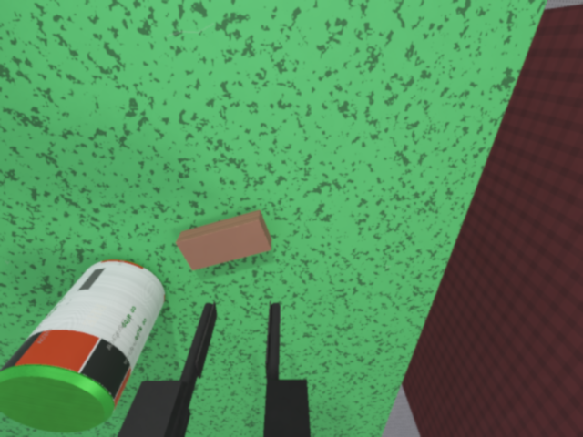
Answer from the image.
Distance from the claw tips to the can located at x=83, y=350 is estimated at 120 mm.
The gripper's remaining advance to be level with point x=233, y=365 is 110 mm.
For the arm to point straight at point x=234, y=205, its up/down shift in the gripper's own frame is 12 mm up.
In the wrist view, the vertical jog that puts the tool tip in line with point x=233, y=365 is 202 mm down.
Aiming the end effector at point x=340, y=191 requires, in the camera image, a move up.
